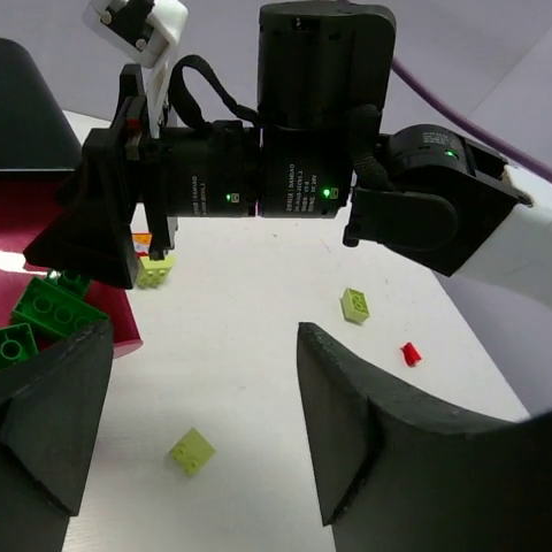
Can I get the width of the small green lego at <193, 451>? 34 millimeters.
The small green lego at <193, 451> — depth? 412 millimeters.
